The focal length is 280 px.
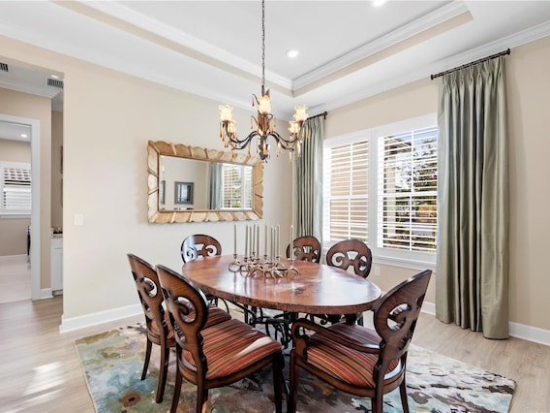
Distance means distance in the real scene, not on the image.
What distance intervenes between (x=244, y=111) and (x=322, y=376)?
3991 mm

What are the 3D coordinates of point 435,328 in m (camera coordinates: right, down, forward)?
(1.78, 1.35, 3.03)

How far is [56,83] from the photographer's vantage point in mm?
3862

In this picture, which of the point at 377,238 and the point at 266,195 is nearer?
the point at 377,238

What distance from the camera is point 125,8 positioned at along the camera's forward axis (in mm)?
2644

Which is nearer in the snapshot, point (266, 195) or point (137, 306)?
point (137, 306)

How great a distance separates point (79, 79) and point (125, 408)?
321 centimetres

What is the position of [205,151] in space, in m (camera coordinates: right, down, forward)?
(-1.00, -0.79, 4.01)

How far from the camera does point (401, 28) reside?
288 cm

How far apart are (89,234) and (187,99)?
213 cm

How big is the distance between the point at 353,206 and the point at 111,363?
11.5 feet

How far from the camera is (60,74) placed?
2976mm

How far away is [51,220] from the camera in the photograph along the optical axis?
4591 millimetres

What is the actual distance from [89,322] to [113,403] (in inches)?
64.2

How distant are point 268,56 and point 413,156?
2.25 m

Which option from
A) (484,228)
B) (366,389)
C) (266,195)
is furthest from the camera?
(266,195)

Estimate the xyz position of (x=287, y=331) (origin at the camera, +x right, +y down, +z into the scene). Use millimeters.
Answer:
(113, 1141, 2531)

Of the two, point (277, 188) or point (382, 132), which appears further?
point (277, 188)

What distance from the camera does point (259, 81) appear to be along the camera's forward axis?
3788mm

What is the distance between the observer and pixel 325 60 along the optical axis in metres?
3.57

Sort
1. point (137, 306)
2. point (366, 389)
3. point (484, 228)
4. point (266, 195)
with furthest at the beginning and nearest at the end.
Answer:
1. point (266, 195)
2. point (137, 306)
3. point (484, 228)
4. point (366, 389)

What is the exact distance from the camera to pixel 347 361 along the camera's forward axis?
148 cm

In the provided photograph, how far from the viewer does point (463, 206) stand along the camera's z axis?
9.84 feet
